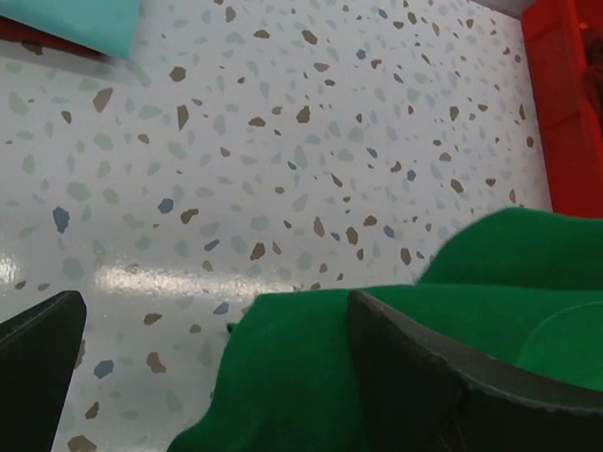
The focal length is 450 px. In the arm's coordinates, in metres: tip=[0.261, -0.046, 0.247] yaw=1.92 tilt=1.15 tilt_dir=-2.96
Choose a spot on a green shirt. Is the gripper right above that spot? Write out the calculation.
Green shirt: pixel (295, 385)
Going straight down, the gripper lands at: (118, 331)
Gap right in the image ≈ 0.022 m
Gap up in the image ≈ -0.025 m
Image right, in the arm's axes = (cos(yaw), sin(yaw)) = (cos(1.92), sin(1.92)) = (-0.342, 0.940)
Image up, in the arm's axes = (-sin(yaw), cos(yaw)) = (-0.940, -0.342)
Move = gap right * image right + gap up * image up = 0.022 * (-0.342, 0.940) + (-0.025) * (-0.940, -0.342) = (0.016, 0.029) m
New position = tip + move = (0.261, -0.046) + (0.016, 0.029) = (0.277, -0.017) m
Length of the move = sqrt(0.016^2 + 0.029^2) = 0.033 m
Lined up (within 0.02 m)? 0.033 >= 0.02, so no
